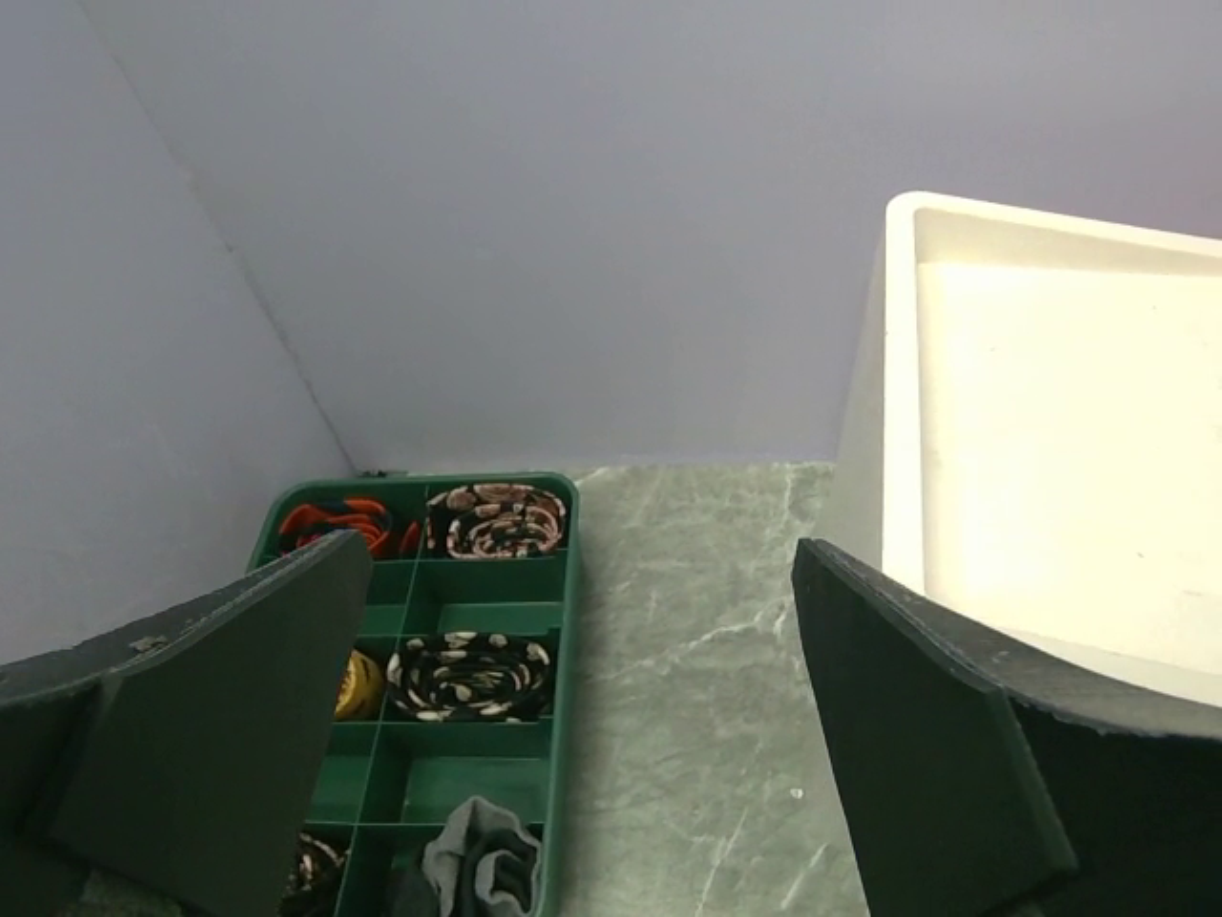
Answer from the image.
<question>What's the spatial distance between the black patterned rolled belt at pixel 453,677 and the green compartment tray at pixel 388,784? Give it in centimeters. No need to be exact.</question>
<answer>Just about 8 centimeters.</answer>
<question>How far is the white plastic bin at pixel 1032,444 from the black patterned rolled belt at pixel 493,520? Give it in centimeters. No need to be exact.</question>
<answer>Somewhere around 37 centimeters.</answer>
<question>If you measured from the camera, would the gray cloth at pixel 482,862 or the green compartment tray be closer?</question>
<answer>The nearer one is the gray cloth.</answer>
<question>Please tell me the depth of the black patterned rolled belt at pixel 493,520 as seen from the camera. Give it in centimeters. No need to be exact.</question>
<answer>Maybe 58 centimeters.</answer>
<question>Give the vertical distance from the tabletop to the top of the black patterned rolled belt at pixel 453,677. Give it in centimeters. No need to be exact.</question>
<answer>It reaches 7 centimeters.</answer>
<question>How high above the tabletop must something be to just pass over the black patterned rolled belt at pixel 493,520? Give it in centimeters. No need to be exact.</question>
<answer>It reaches 7 centimeters.</answer>
